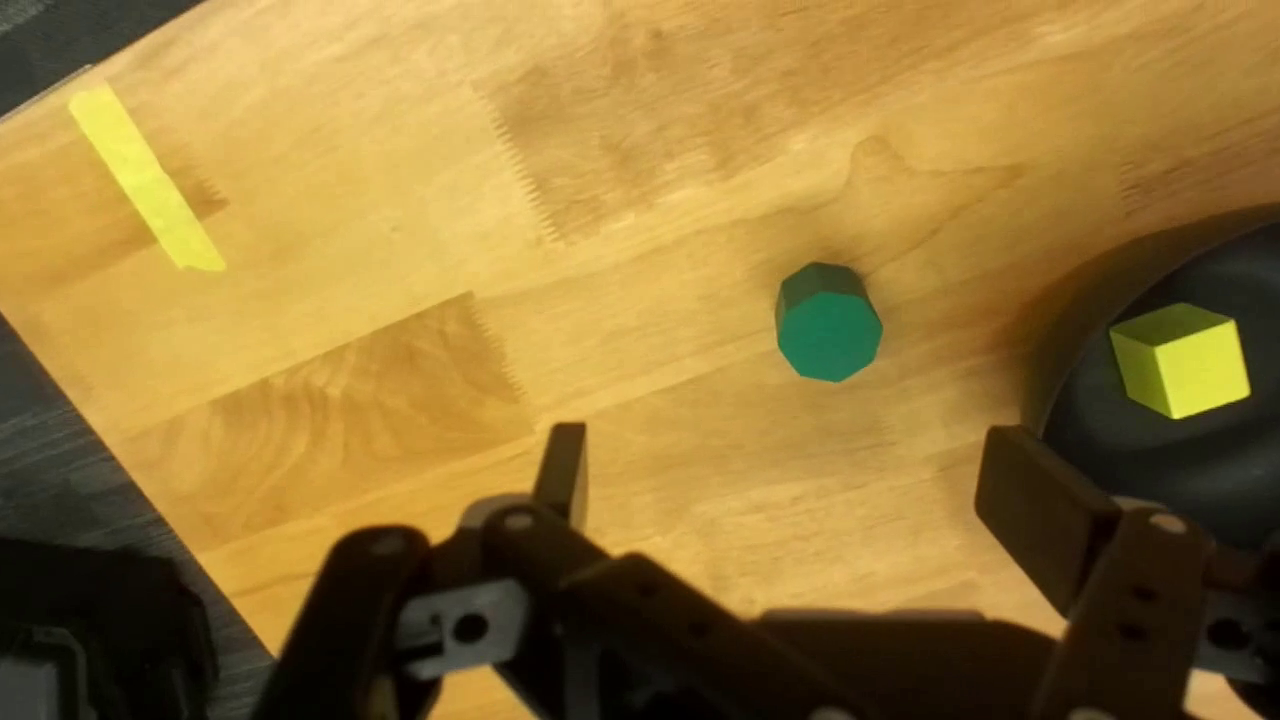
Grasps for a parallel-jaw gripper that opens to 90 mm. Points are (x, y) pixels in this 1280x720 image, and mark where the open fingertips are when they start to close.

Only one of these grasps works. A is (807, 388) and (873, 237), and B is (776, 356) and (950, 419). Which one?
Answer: A

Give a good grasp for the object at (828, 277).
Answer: [[752, 331], [893, 289]]

